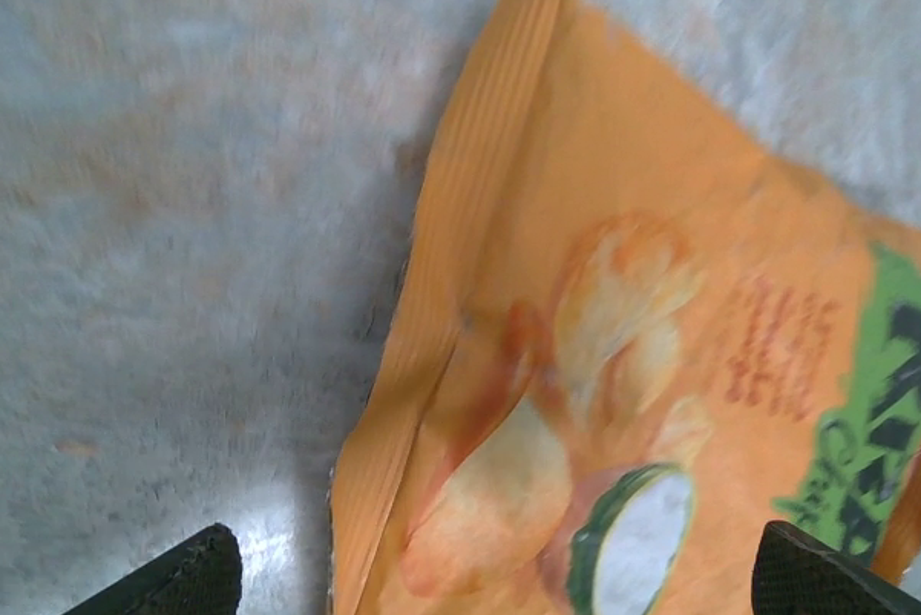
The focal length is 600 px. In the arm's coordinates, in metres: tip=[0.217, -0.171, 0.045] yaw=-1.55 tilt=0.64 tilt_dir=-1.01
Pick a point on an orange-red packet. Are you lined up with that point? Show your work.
Orange-red packet: pixel (659, 347)
Where the gripper would land if lowered straight down: (418, 494)
Gap right in the image ≈ 0.044 m
Gap up in the image ≈ 0.028 m
Image right, in the arm's axes = (cos(yaw), sin(yaw)) = (cos(-1.55), sin(-1.55)) = (0.021, -1.000)
Image up, in the arm's axes = (-sin(yaw), cos(yaw)) = (1.000, 0.021)
Move = gap right × image right + gap up × image up = 0.044 × (0.021, -1.000) + 0.028 × (1.000, 0.021) = (0.029, -0.043) m
Goal = tip + move = (0.217, -0.171) + (0.029, -0.043) = (0.246, -0.214) m
Distance to move = √(0.029² + (-0.043)²) = 0.052 m
Lined up (within 0.02 m)? 0.052 ≥ 0.02, so no
